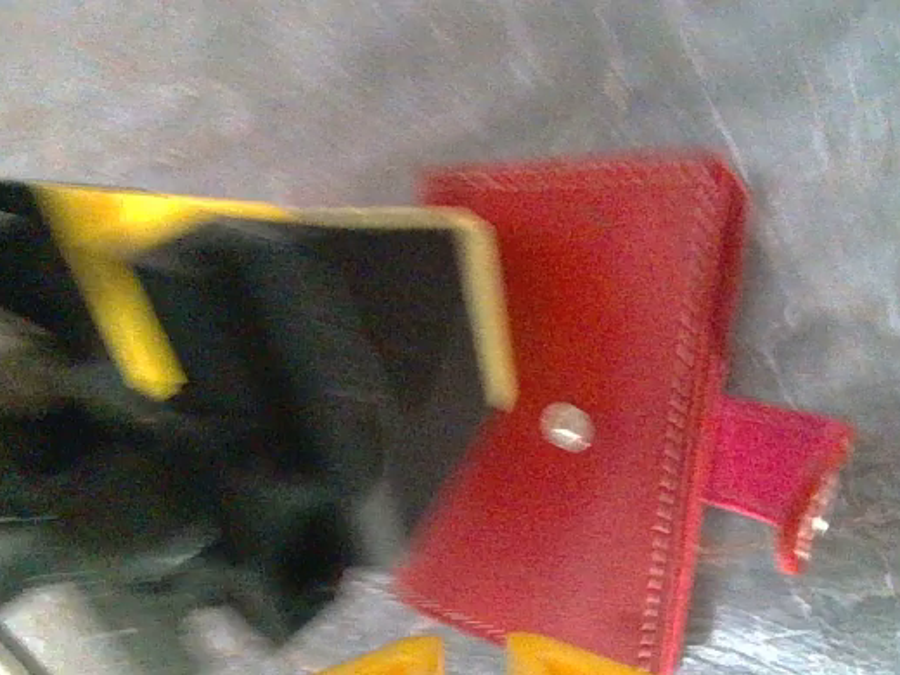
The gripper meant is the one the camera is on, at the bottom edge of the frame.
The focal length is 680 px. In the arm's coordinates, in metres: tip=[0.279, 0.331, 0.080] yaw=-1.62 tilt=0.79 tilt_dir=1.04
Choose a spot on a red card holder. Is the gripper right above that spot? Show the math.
Red card holder: pixel (559, 532)
Going straight down, the gripper lands at: (653, 565)
Error right in the image ≈ -0.019 m
Error up in the image ≈ 0.004 m
Image right, in the arm's axes = (cos(yaw), sin(yaw)) = (cos(-1.62), sin(-1.62)) = (-0.049, -0.999)
Image up, in the arm's axes = (-sin(yaw), cos(yaw)) = (0.999, -0.049)
Move = error right * image right + error up * image up = -0.019 * (-0.049, -0.999) + 0.004 * (0.999, -0.049) = (0.005, 0.019) m
New position = tip + move = (0.279, 0.331) + (0.005, 0.019) = (0.284, 0.350) m
Distance to move = sqrt(0.005^2 + 0.019^2) = 0.01965 m
Lined up (within 0.02 m)? 0.01965 < 0.02, so yes
